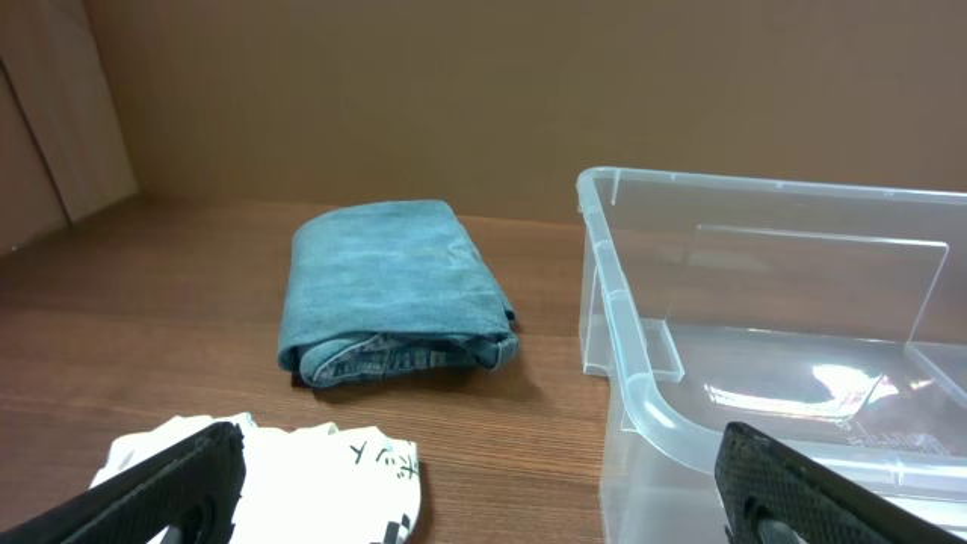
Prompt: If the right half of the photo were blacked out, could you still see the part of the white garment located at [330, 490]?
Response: Yes.

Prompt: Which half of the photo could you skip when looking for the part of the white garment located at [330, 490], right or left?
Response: Right.

